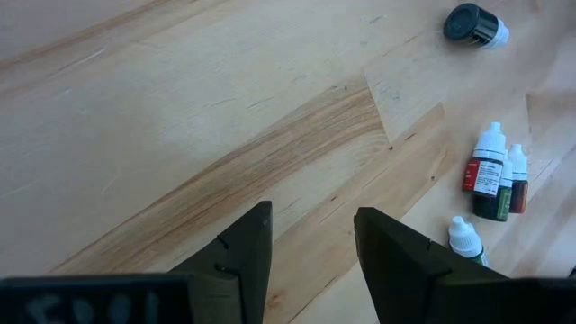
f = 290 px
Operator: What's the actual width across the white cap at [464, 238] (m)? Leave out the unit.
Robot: 0.017
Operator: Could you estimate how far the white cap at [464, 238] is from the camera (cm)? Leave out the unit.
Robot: 17.8
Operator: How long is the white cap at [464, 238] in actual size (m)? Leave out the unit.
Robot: 0.027
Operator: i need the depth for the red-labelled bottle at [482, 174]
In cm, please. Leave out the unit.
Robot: 18.0
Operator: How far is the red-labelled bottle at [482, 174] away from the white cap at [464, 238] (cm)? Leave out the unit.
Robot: 4.2
